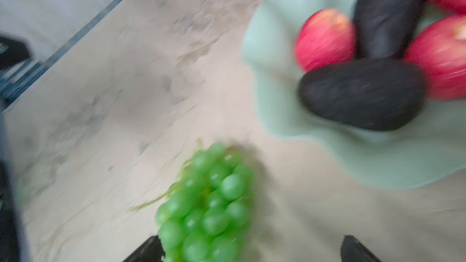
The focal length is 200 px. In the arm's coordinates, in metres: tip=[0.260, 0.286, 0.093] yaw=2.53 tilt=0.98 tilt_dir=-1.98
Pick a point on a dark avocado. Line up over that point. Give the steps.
Dark avocado: at (369, 94)
Going straight down, the gripper lands at: (277, 249)
Gap right in the image ≈ 0.081 m
Gap up in the image ≈ 0.091 m
Image right, in the arm's axes = (cos(yaw), sin(yaw)) = (cos(2.53), sin(2.53)) = (-0.819, 0.574)
Image up, in the arm's axes = (-sin(yaw), cos(yaw)) = (-0.574, -0.819)
Move = gap right × image right + gap up × image up = 0.081 × (-0.819, 0.574) + 0.091 × (-0.574, -0.819) = (-0.119, -0.028) m
Goal = tip + move = (0.260, 0.286) + (-0.119, -0.028) = (0.141, 0.258) m
Distance to move = √((-0.119)² + (-0.028)²) = 0.122 m
Lined up before the move (within 0.02 m)? 0.122 ≥ 0.02, so no
